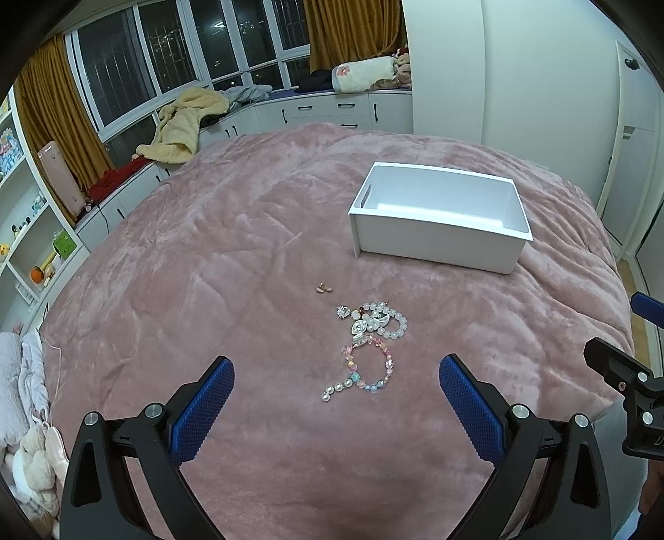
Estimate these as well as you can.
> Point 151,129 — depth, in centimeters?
about 149.0 cm
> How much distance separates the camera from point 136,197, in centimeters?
about 119.5 cm
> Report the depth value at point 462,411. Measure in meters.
about 0.085 m
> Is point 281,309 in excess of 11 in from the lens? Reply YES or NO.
YES
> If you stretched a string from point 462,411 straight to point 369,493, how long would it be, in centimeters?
about 23.7 cm
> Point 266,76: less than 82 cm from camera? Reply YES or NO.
NO
